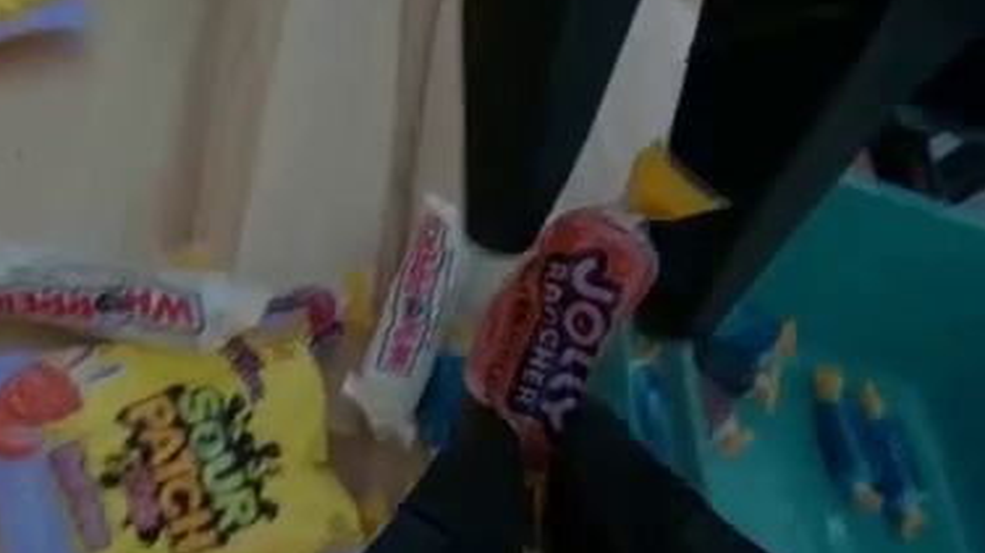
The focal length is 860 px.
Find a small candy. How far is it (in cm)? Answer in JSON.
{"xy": [176, 307], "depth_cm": 19.8}
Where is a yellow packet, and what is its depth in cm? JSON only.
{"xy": [171, 501], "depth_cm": 19.4}
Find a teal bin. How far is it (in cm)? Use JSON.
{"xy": [952, 310], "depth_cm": 30.9}
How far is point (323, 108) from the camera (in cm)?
28.5
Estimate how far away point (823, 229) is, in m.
0.274
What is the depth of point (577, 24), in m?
0.100
